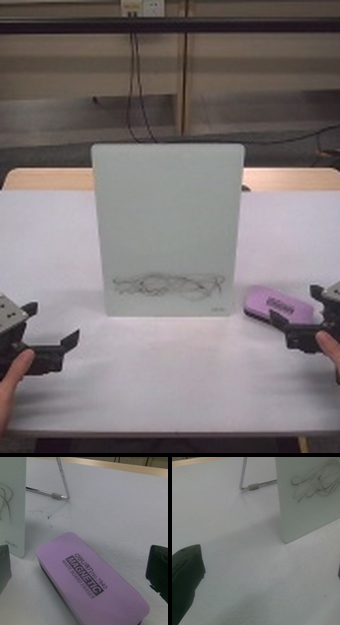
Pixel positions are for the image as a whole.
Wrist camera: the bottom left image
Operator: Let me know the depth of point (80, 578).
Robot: That's 13.5 centimeters.
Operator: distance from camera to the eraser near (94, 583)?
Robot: Close to 13.2 centimeters.
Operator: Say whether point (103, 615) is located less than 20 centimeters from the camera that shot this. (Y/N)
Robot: Y
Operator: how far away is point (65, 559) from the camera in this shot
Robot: I'd say 14.8 centimeters.
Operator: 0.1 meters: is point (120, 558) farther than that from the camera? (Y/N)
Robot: Y
